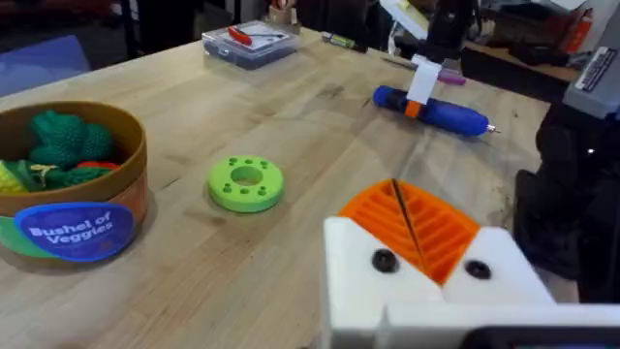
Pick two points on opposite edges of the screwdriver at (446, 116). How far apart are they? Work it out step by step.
True size ≈ 23.9 cm
Endpoints: (373, 95), (498, 131)
Size in pixels = √((498 − 373)² + (131 − 95)²) = 130 px
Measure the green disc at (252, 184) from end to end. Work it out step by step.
True size ≈ 8.6 cm
Endpoints: (206, 184), (283, 184)
Size in pixels = 283 − 206 = 77 px
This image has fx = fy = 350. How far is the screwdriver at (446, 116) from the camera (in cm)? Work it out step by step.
Distance = focal length × true size / size in pixels = 350 × 23.9 / 130 = 64.3 cm
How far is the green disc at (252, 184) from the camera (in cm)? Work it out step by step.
Distance = focal length × true size / size in pixels = 350 × 8.6 / 77 = 39.1 cm
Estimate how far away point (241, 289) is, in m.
0.32
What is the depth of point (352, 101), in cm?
66.9
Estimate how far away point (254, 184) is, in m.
0.43
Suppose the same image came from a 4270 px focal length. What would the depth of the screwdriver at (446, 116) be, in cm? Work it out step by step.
Distance = focal length × true size / size in pixels = 4270 × 23.9 / 130 = 785.0 cm
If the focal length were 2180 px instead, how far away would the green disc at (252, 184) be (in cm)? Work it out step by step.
Distance = focal length × true size / size in pixels = 2180 × 8.6 / 77 = 243.5 cm
